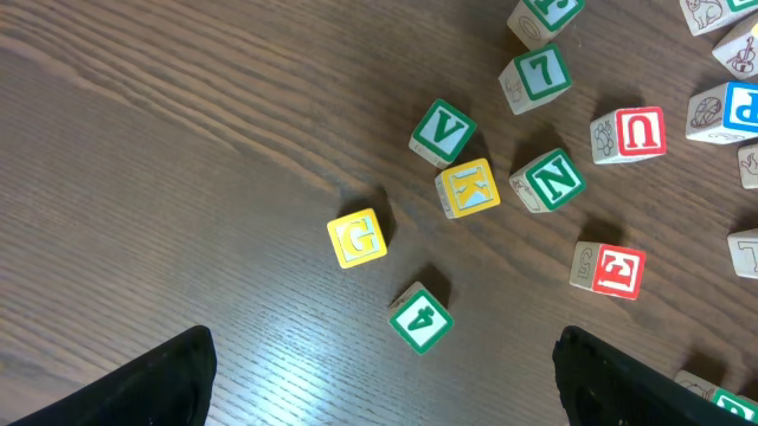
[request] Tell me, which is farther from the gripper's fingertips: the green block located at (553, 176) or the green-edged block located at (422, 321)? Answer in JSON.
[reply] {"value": "green block"}
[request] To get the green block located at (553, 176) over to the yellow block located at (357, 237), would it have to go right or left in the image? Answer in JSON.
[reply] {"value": "left"}
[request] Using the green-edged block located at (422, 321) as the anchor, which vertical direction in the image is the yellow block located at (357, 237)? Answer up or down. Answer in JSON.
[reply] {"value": "up"}
